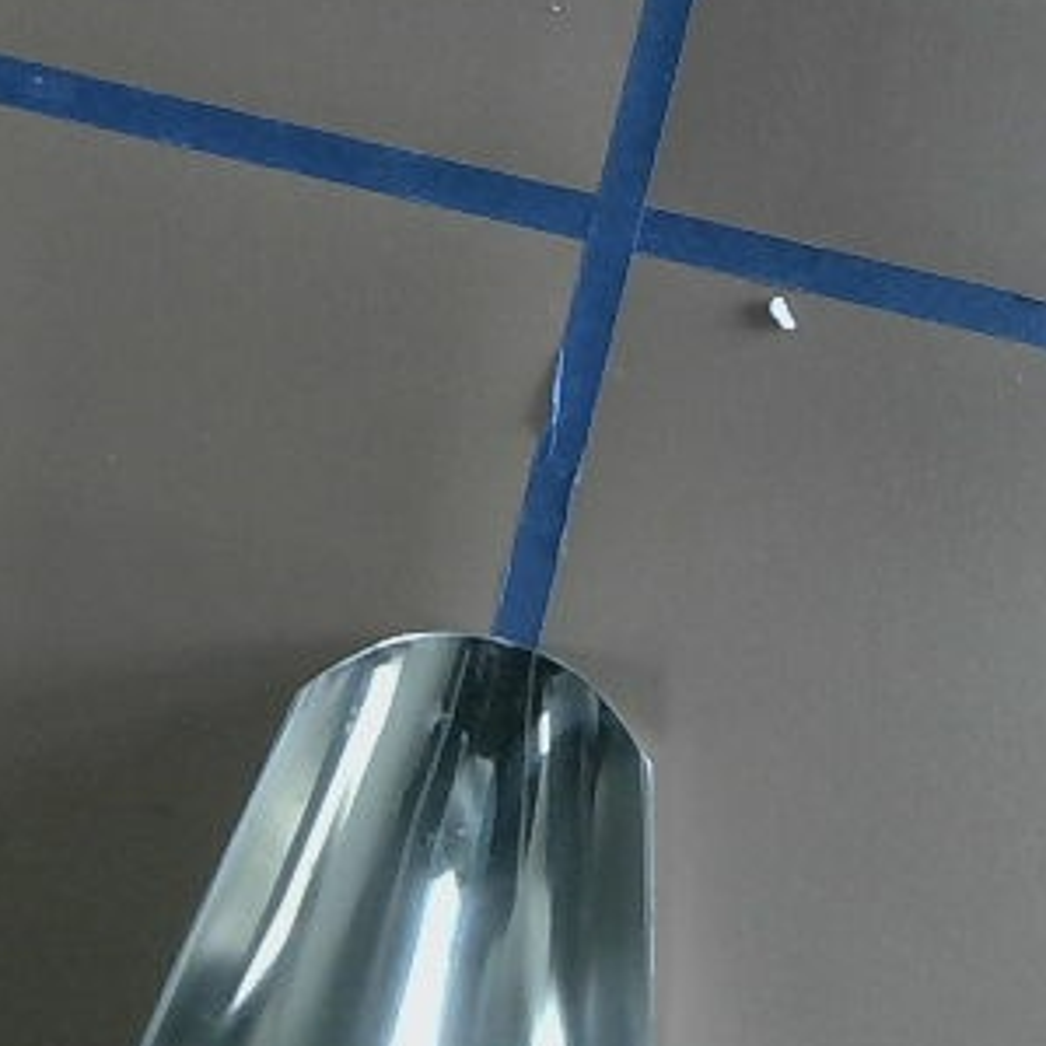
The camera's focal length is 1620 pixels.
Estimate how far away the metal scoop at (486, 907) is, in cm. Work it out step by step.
True span ≈ 8.6 cm
Edge pixels: (201, 907), (648, 907)
Span in pixels = 648 - 201 = 447 px
Depth = focal length · true span / span in pixels = 1620 · 8.6 / 447 = 31.2 cm
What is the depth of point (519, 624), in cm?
33.3
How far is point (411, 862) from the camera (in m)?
0.311
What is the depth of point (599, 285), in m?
0.337
